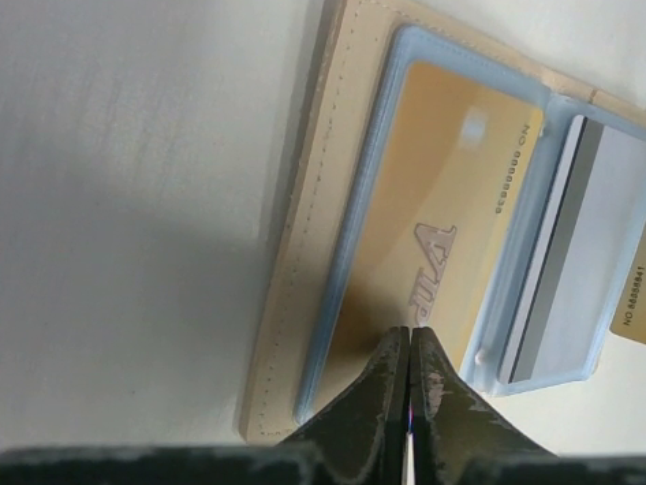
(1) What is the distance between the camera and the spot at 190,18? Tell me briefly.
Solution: About 106 mm.
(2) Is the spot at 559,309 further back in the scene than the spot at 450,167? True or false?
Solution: true
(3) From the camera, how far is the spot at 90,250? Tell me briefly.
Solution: Close to 108 mm.
